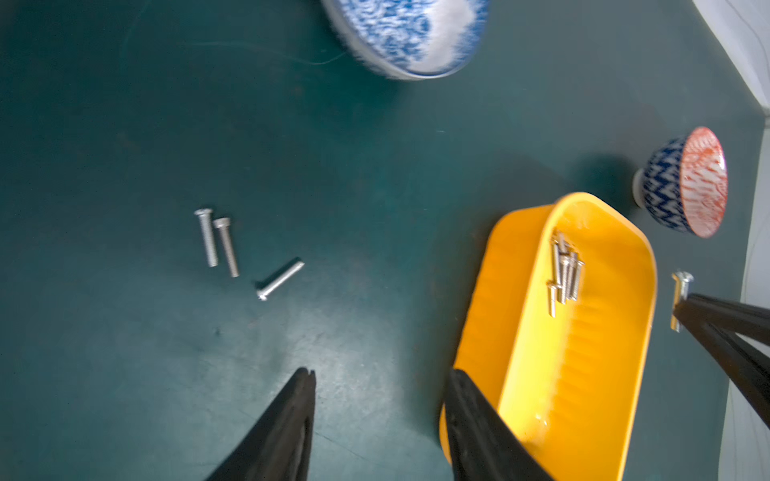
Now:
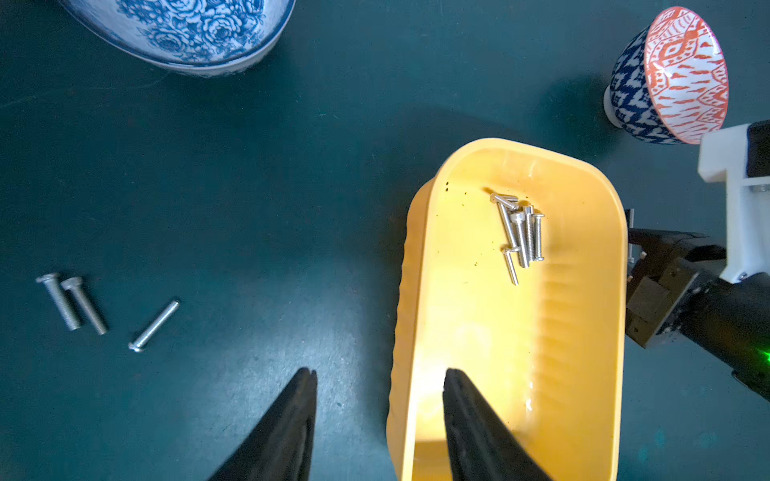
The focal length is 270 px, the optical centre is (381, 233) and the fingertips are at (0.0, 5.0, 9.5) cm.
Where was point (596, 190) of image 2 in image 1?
[640, 255]
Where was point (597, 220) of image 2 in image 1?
[632, 278]
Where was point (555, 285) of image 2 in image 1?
[581, 324]
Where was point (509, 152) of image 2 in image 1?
[594, 208]
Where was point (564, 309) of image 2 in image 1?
[587, 345]
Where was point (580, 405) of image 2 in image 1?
[593, 427]
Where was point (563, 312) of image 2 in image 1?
[586, 347]
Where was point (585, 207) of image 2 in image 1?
[625, 265]
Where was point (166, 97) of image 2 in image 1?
[329, 79]
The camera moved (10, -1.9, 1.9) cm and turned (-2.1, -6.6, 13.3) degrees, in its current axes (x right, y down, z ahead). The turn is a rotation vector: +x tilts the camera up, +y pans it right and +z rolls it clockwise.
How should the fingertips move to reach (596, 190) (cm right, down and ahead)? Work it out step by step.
Same point in image 1: (640, 255)
Lens distortion: small
With the camera's turn undone = (640, 255) rotated by (2.1, 6.6, -13.3) degrees = (704, 175)
Shift in x = 704 - 596 = 108 px
Pixels from centre = 704 - 381 = 323 px
Depth = (focal length × move right - pixels from centre × move ahead) / shift = (270 × 10 - 323 × 1.9) / 108 = (2700 - 613.7) / 108 = 2086.3 / 108 = 19.3 cm
Right of the camera ≈ 15.4 cm
Down from the camera ≈ -2.9 cm
Offset = (right, down, depth) - fingertips = (15.4, -2.9, 19.3) - (0.0, 5.0, 9.5) = (15.4, -7.9, 9.8) cm
Between the fingers? no
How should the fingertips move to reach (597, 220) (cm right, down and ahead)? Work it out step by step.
Same point in image 1: (632, 278)
Lens distortion: small
With the camera's turn undone = (632, 278) rotated by (2.1, 6.6, -13.3) degrees = (700, 203)
Shift in x = 700 - 597 = 103 px
Pixels from centre = 700 - 381 = 319 px
Depth = (focal length × move right - pixels from centre × move ahead) / shift = (270 × 10 - 319 × 1.9) / 103 = (2700 - 606.1) / 103 = 2093.9 / 103 = 20.3 cm
Right of the camera = (x - centre x) × depth / focal length = (597 - 381) × 20.3 / 270 = 16.2 cm
Down from the camera = (y - centre y) × depth / focal length = (220 - 233) × 20.3 / 270 = -1.0 cm
Offset = (right, down, depth) - fingertips = (16.2, -1.0, 20.3) - (0.0, 5.0, 9.5) = (16.2, -6.0, 10.8) cm
Between the fingers? no
